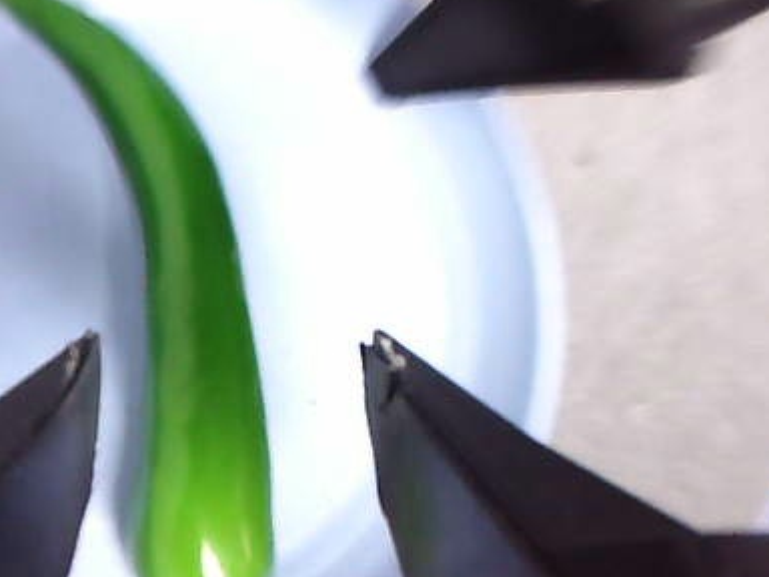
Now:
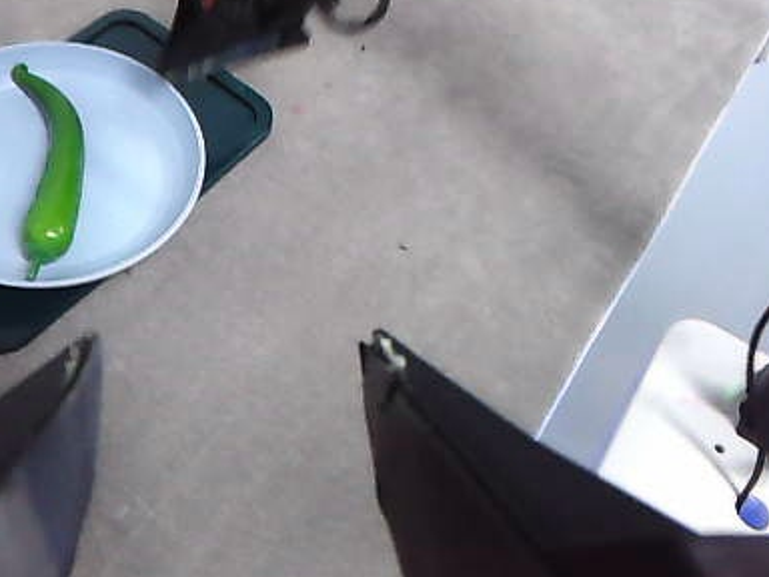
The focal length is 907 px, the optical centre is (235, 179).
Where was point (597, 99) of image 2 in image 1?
out of view
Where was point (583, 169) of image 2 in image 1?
out of view
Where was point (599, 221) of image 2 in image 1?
out of view
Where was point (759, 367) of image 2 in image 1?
out of view
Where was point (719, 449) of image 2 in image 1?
out of view
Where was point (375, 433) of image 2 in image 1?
on the gripper
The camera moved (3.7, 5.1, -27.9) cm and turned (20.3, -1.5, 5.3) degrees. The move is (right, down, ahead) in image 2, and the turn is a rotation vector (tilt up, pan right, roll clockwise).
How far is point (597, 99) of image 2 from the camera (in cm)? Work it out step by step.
Same point in image 1: out of view, so can't triangulate
Depth ≈ 70.9 cm
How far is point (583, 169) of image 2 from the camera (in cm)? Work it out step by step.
Same point in image 1: out of view, so can't triangulate
Depth ≈ 66.4 cm
